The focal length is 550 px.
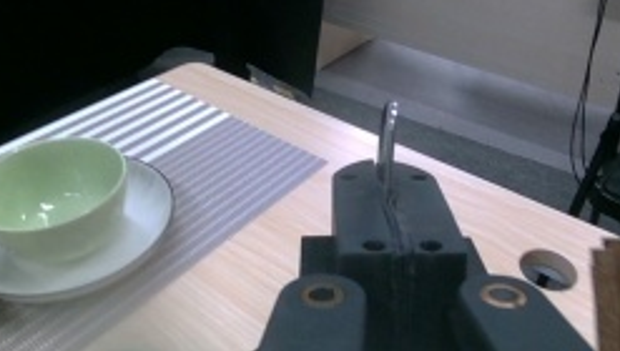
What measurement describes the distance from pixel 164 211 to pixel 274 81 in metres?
1.481

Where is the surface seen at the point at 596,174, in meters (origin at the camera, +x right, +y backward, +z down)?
(0.527, -0.980, -0.003)

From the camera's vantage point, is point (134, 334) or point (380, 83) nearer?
point (134, 334)

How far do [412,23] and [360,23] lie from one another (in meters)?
0.209

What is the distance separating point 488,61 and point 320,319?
1.708 m

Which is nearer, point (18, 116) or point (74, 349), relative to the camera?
point (74, 349)

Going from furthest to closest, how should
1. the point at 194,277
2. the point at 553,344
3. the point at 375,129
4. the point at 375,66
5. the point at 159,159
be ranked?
the point at 375,66, the point at 375,129, the point at 159,159, the point at 194,277, the point at 553,344

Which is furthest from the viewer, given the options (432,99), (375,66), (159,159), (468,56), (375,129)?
(375,66)

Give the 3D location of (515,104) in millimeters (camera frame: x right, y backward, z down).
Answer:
(769, -2001, -267)

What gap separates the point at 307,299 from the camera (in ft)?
0.231

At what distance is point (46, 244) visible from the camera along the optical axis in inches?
16.58

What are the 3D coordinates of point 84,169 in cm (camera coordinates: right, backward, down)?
(-20.6, -50.5, -0.6)

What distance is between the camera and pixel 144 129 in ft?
2.115

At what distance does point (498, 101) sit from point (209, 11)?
1.091 meters

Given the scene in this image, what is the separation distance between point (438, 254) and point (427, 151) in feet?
5.757

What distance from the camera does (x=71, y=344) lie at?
0.411 metres

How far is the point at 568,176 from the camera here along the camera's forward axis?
5.532 ft

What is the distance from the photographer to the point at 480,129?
1.863 m

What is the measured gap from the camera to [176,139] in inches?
24.77

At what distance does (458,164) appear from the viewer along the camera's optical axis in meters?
1.733

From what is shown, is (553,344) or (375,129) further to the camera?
(375,129)

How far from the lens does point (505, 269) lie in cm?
47.1

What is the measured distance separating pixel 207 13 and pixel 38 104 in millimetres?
626
